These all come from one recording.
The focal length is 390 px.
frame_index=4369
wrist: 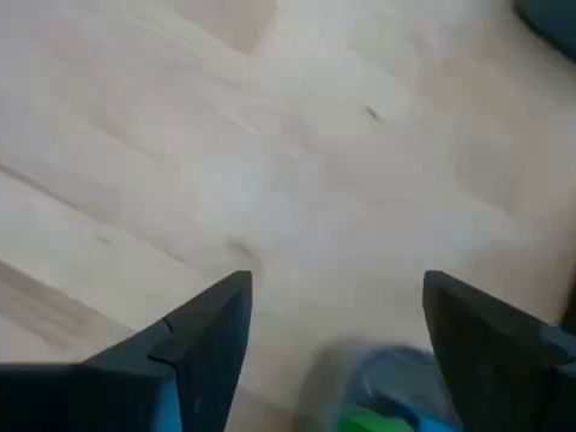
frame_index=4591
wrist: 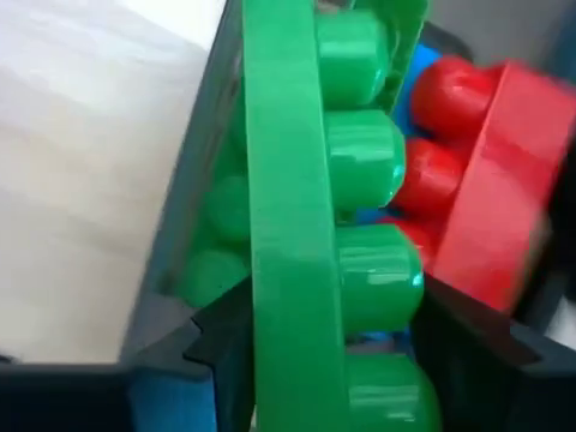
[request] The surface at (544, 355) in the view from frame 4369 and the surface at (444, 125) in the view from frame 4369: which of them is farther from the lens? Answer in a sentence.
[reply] Between the surface at (544, 355) in the view from frame 4369 and the surface at (444, 125) in the view from frame 4369, the object deeper in the scene is the surface at (444, 125) in the view from frame 4369.
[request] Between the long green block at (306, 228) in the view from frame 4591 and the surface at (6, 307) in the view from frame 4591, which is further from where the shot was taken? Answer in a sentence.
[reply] Between the surface at (6, 307) in the view from frame 4591 and the long green block at (306, 228) in the view from frame 4591, the greater distance from the camera belongs to the surface at (6, 307) in the view from frame 4591.
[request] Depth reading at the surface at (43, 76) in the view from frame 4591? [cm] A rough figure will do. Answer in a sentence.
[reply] From the lens, the surface at (43, 76) in the view from frame 4591 is about 17 cm away.
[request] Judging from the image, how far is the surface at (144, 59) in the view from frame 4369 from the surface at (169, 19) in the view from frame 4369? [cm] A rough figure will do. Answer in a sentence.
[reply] The 3D distance between the surface at (144, 59) in the view from frame 4369 and the surface at (169, 19) in the view from frame 4369 comes to 3 cm.
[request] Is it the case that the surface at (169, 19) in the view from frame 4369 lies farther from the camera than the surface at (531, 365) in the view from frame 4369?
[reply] yep
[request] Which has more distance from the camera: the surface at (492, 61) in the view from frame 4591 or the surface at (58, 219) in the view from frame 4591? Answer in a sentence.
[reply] Seen from the camera, of the surface at (58, 219) in the view from frame 4591 and the surface at (492, 61) in the view from frame 4591 the further one is the surface at (492, 61) in the view from frame 4591.
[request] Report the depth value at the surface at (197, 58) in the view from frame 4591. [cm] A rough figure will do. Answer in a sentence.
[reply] The surface at (197, 58) in the view from frame 4591 lies at roughly 18 cm from the camera.
